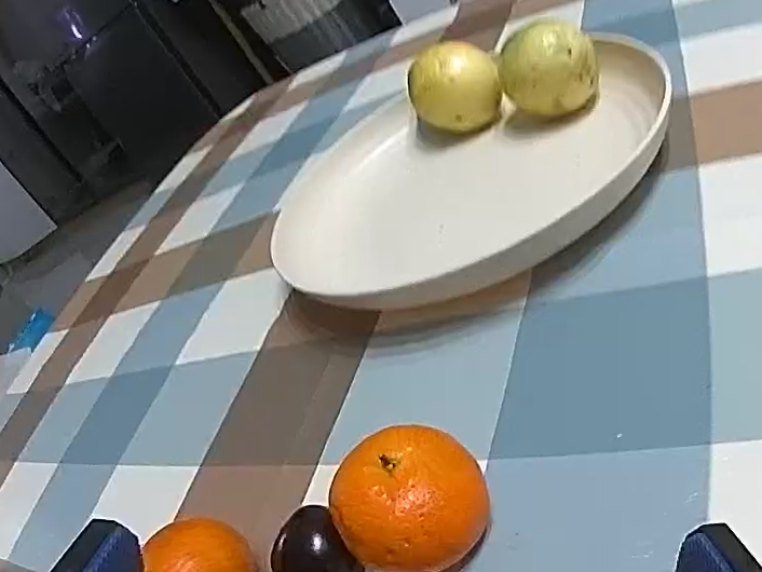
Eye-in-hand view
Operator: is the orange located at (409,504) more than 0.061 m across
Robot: No
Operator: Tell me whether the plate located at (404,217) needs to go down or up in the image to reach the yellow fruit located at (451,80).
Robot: up
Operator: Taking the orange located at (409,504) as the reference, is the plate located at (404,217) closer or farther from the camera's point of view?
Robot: farther
